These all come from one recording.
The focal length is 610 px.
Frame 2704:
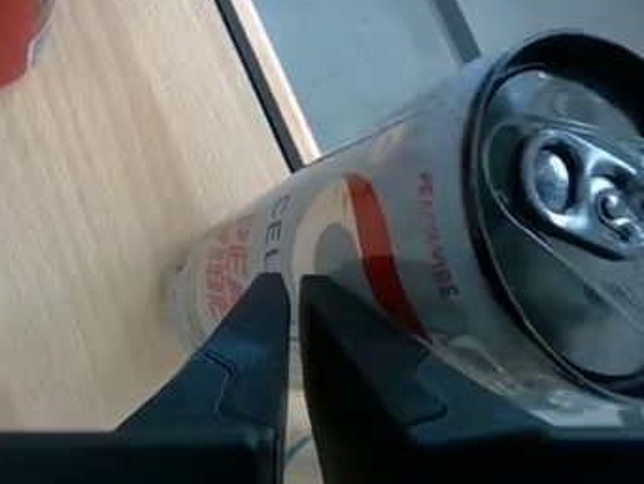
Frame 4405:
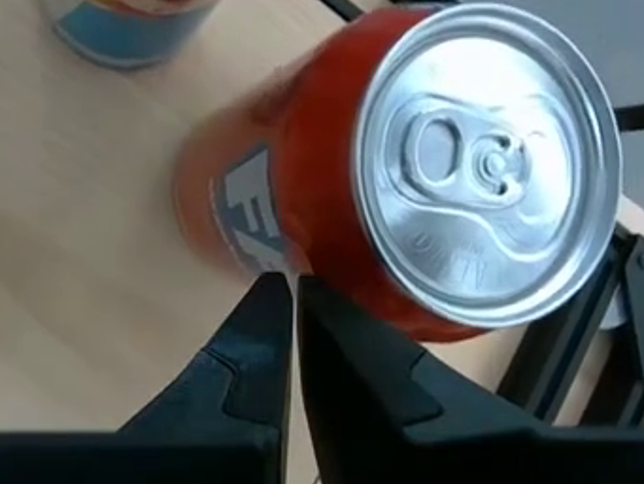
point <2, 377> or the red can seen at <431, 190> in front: The red can seen at <431, 190>.
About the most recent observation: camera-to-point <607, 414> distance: 33.0 cm.
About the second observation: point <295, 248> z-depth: 11.7 cm.
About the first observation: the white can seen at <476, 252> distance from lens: 8.1 cm.
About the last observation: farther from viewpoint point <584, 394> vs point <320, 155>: Point <584, 394>.
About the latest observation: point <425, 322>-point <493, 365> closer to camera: Point <425, 322>.
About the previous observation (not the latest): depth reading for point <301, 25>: 136.5 cm.
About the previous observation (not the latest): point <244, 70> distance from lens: 24.8 cm.
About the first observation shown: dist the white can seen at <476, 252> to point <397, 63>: 146.8 cm.
